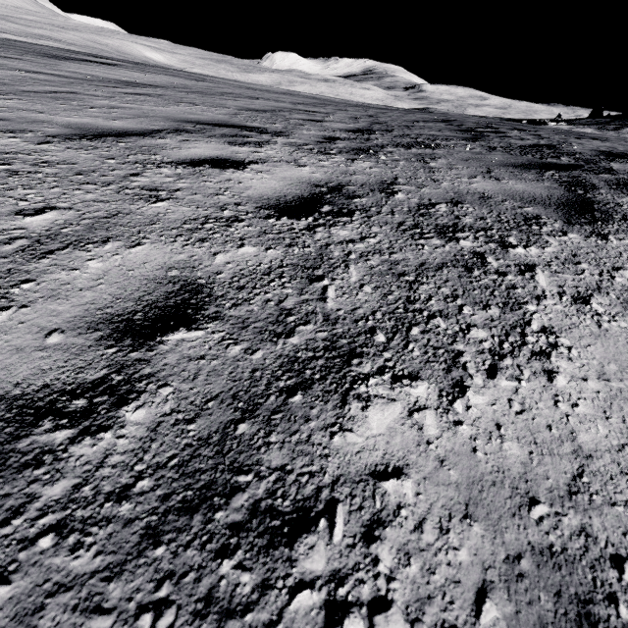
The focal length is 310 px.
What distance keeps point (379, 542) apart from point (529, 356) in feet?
2.86

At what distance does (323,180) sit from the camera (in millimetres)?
2736

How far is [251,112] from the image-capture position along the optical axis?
18.9ft

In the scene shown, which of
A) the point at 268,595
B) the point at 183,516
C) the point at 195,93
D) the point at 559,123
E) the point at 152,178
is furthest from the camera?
the point at 559,123

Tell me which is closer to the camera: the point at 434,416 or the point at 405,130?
the point at 434,416

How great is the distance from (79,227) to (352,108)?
11.4 meters

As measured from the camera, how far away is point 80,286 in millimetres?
1231

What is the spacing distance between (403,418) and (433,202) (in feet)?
6.69

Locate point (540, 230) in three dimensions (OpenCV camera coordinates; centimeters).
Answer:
(152, -56, 211)

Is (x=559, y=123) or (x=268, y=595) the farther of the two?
(x=559, y=123)

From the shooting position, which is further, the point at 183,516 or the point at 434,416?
the point at 434,416

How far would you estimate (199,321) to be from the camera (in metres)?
1.17

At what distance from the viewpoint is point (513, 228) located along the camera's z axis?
2117 mm

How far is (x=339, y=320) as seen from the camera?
4.11 ft

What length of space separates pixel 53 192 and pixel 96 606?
6.84 feet

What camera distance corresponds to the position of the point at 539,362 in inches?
44.8

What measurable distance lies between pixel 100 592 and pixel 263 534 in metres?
0.30

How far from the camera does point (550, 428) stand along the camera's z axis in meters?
0.93

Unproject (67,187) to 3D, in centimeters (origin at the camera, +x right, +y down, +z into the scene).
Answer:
(-149, -76, 190)

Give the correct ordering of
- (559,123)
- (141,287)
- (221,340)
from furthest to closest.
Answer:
(559,123)
(141,287)
(221,340)

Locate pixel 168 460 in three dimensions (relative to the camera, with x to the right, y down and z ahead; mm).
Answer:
(-361, 363, 777)

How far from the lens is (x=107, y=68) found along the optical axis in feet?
33.3

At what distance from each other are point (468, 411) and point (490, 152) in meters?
4.77
